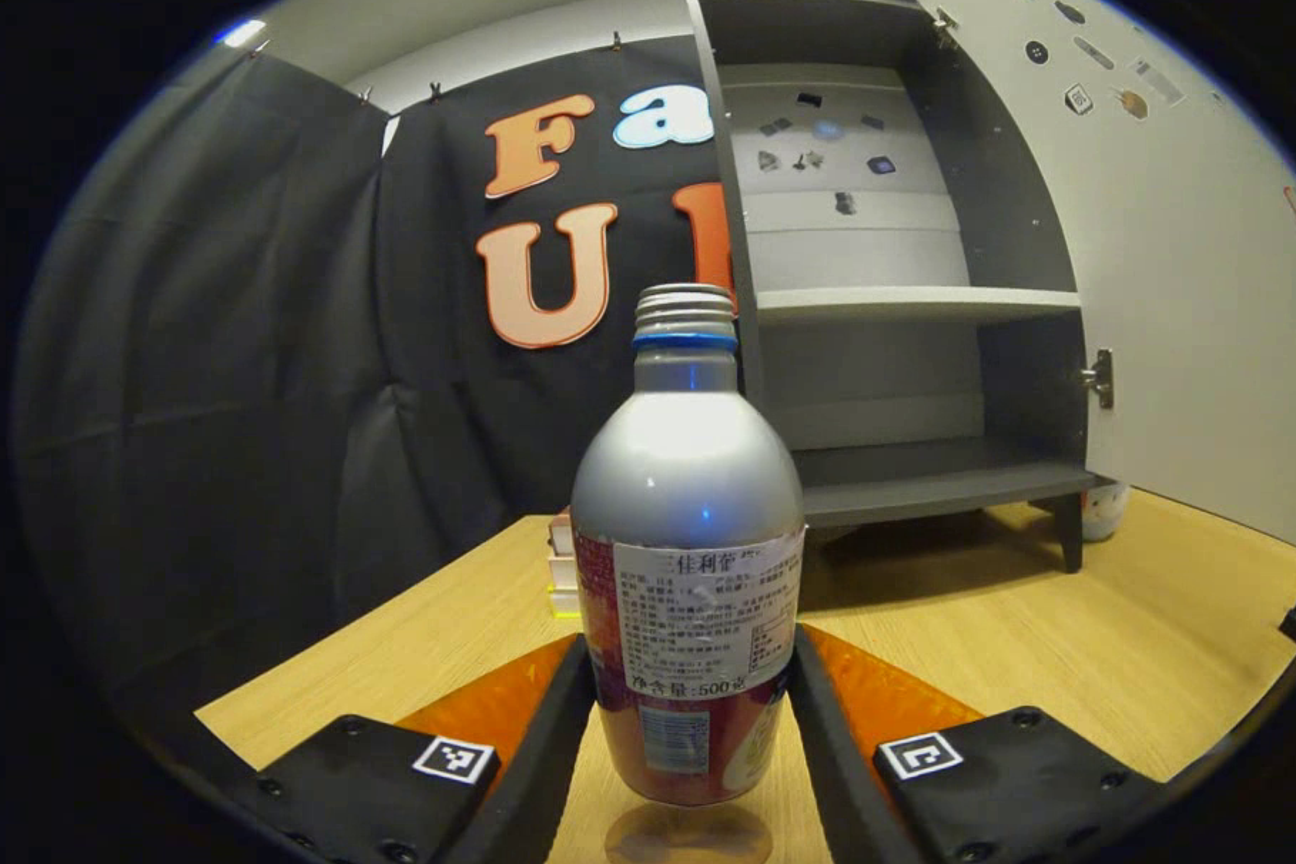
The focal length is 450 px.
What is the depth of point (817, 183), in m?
0.624
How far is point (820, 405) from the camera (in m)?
0.620
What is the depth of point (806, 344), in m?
0.611
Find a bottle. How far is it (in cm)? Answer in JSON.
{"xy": [686, 501], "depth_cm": 9.4}
